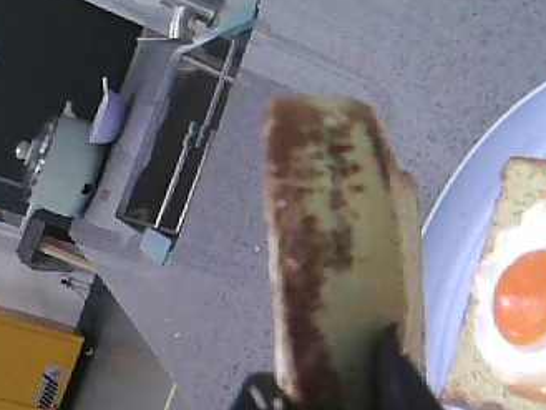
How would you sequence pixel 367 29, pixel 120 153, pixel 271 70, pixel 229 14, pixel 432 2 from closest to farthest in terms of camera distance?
pixel 432 2 → pixel 367 29 → pixel 271 70 → pixel 229 14 → pixel 120 153

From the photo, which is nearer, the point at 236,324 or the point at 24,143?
the point at 236,324

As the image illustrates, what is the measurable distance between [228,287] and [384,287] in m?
0.654

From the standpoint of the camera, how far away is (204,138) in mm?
1066

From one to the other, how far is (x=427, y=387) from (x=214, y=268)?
0.725 metres

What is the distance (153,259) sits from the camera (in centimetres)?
109.2

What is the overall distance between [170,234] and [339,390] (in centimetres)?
95.8

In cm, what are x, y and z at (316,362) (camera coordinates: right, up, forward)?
(0.6, -2.1, 10.9)

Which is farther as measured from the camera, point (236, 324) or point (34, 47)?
point (34, 47)

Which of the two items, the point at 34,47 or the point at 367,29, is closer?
the point at 367,29

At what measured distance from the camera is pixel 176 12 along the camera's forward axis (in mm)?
1273

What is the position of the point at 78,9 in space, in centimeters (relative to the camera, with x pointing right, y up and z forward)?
(-45.9, 46.5, 197.8)

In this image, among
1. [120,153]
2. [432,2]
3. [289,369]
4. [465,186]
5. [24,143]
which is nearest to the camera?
[289,369]

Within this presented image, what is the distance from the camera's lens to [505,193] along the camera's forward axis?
36.1 centimetres

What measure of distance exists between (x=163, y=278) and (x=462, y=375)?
2.261 feet

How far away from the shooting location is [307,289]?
11.1cm

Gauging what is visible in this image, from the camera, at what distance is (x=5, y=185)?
6.491 feet

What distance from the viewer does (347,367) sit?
0.110m

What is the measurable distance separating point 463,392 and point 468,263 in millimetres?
76

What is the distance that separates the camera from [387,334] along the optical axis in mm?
112

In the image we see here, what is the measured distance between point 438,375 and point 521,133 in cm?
12.1

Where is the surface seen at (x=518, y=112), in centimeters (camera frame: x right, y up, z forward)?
(11.1, 4.2, 36.6)

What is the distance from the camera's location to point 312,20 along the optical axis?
81.5 centimetres
